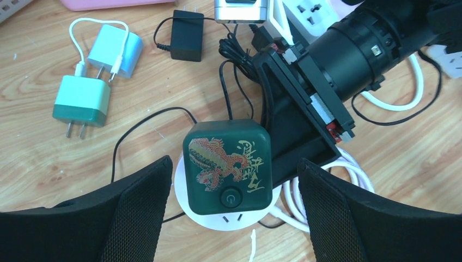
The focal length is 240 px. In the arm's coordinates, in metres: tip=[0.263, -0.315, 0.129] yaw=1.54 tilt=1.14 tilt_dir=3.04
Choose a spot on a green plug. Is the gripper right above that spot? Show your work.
Green plug: at (84, 93)
Where the gripper would land: (234, 162)
Gap right in the picture ≈ -0.137 m
Gap up in the picture ≈ 0.073 m
Picture right, in the arm's axes = (cos(yaw), sin(yaw)) = (cos(1.54), sin(1.54)) = (0.031, 1.000)
Picture up, in the arm's axes = (-sin(yaw), cos(yaw)) = (-1.000, 0.031)
Move = gap right × picture right + gap up × picture up = -0.137 × (0.031, 1.000) + 0.073 × (-1.000, 0.031) = (-0.077, -0.135) m
Goal = tip + move = (0.263, -0.315) + (-0.077, -0.135) = (0.186, -0.450) m
Length of the move = √((-0.077)² + (-0.135)²) = 0.155 m
Lined up (within 0.02 m)? 0.155 ≥ 0.02, so no
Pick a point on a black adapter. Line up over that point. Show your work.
Black adapter: at (187, 27)
Where the gripper would land: (234, 162)
Gap right in the picture ≈ -0.044 m
Gap up in the picture ≈ 0.160 m
Picture right, in the arm's axes = (cos(yaw), sin(yaw)) = (cos(1.54), sin(1.54)) = (0.031, 1.000)
Picture up, in the arm's axes = (-sin(yaw), cos(yaw)) = (-1.000, 0.031)
Move = gap right × picture right + gap up × picture up = -0.044 × (0.031, 1.000) + 0.160 × (-1.000, 0.031) = (-0.161, -0.039) m
Goal = tip + move = (0.263, -0.315) + (-0.161, -0.039) = (0.102, -0.354) m
Length of the move = √((-0.161)² + (-0.039)²) = 0.166 m
Lined up already (within 0.02 m)? 0.166 ≥ 0.02, so no
